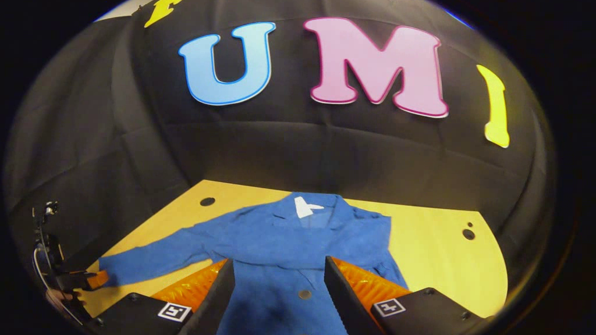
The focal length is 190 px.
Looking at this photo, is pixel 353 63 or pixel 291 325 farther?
pixel 353 63

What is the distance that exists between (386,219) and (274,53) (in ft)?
1.90

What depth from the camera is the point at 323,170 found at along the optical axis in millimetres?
553

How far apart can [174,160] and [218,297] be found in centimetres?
74.5

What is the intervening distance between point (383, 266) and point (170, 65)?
873 millimetres

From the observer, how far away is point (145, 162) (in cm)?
56.7

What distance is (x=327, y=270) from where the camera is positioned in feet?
0.41

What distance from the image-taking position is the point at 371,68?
1.231 feet

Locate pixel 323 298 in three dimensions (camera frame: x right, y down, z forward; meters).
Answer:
(0.051, 0.240, 0.233)

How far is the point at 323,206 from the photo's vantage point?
20.57 inches

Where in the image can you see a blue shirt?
(298,248)

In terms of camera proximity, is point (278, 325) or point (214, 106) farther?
point (214, 106)

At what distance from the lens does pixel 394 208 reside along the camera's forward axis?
1.717 feet

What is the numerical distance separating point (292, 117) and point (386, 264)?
0.46 metres

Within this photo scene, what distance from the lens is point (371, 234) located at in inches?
15.37

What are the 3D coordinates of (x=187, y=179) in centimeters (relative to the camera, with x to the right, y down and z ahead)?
(-47.5, 4.8, 70.1)

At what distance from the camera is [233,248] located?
0.34m

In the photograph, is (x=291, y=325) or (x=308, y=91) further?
(x=308, y=91)
